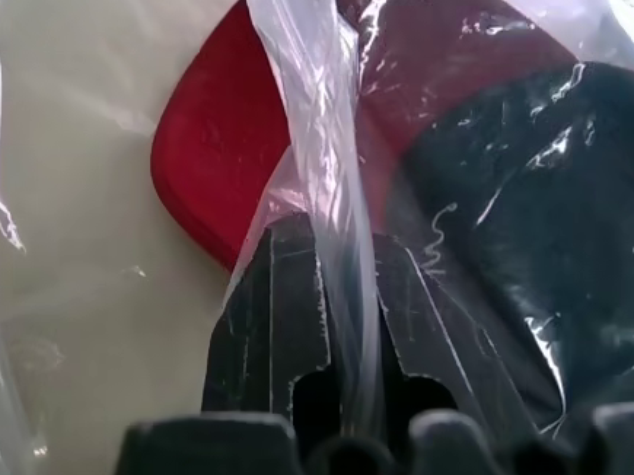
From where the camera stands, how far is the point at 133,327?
139 millimetres

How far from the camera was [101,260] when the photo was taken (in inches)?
5.57

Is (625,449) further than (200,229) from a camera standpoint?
No

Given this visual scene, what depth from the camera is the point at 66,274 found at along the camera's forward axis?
0.135 meters

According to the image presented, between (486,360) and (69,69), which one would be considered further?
(69,69)

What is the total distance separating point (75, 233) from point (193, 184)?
0.112 ft

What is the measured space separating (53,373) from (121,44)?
0.099 meters

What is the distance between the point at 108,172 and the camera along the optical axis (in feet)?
0.496

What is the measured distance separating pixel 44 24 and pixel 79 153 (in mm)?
42

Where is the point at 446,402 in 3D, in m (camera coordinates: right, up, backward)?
(0.014, -0.018, -0.063)

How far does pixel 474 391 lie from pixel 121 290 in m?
0.102

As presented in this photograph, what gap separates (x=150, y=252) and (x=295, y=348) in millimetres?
93

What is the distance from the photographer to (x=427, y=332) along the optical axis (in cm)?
6.8

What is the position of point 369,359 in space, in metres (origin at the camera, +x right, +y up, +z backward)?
(0.006, -0.014, -0.066)

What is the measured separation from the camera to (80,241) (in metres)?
0.140

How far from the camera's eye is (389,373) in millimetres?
65

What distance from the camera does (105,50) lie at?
0.165 meters

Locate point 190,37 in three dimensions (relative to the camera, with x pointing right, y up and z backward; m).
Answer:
(-0.041, 0.066, -0.184)

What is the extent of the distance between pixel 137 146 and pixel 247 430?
116 millimetres

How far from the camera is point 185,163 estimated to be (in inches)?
6.27
